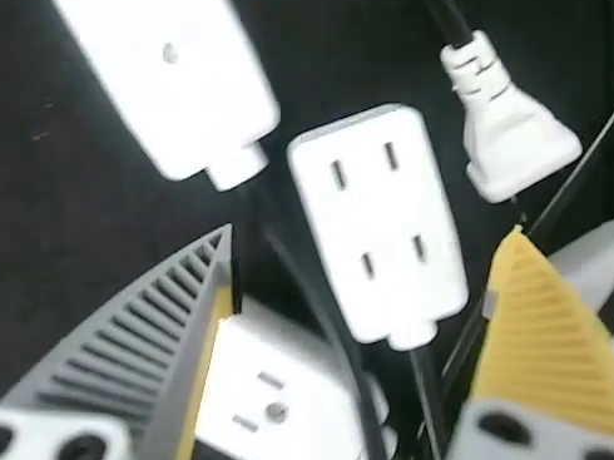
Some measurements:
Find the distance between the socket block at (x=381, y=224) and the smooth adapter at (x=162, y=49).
roughly 5.5 centimetres
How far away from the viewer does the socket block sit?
Looks like 11.4 centimetres.
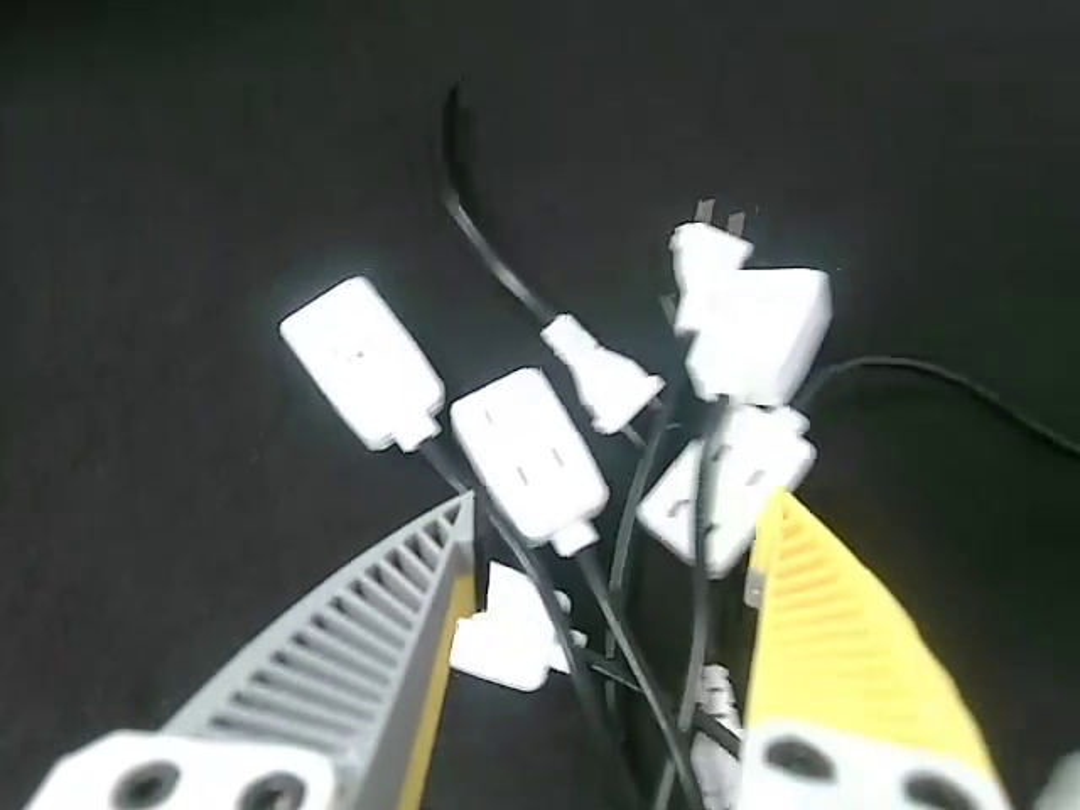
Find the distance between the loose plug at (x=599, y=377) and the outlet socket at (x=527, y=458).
roughly 3.7 centimetres
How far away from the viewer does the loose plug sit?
Looks like 23.8 centimetres.
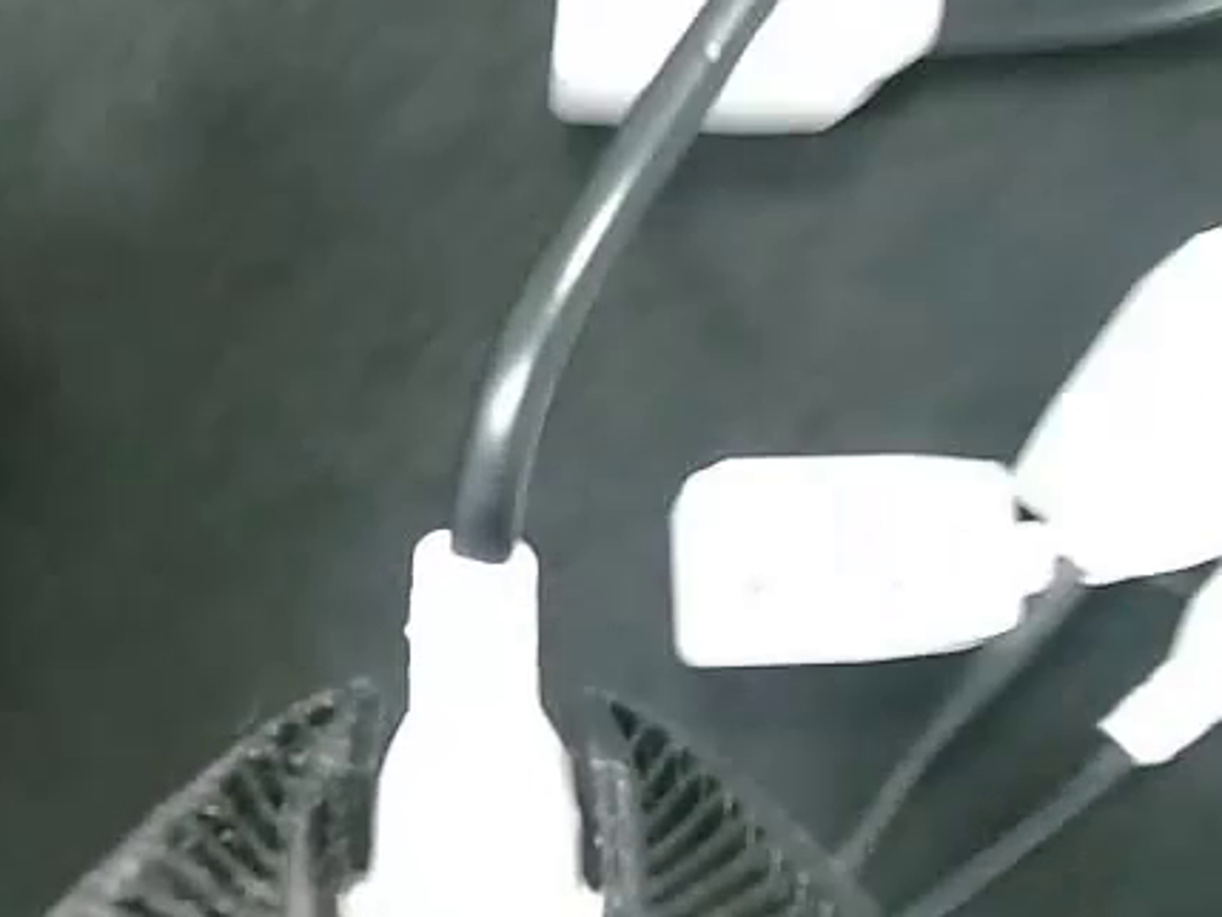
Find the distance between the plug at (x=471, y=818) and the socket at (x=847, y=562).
roughly 8.9 centimetres
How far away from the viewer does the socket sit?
Looks like 19.0 centimetres.
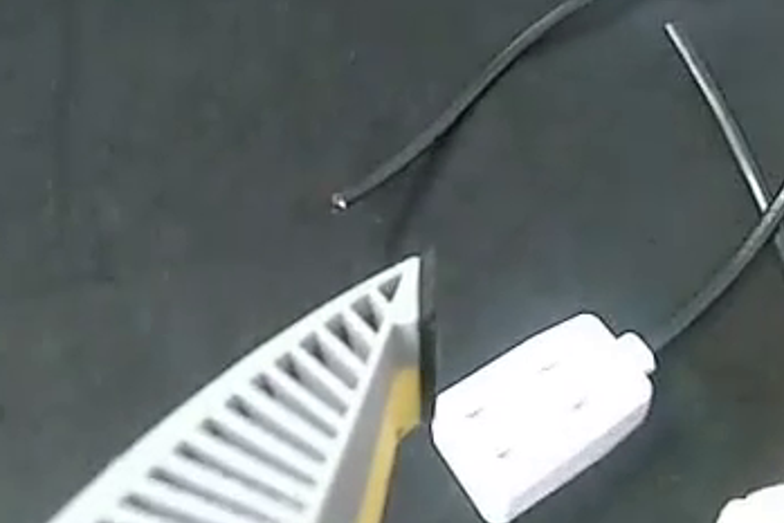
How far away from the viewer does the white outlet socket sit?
Looks like 23.2 centimetres.
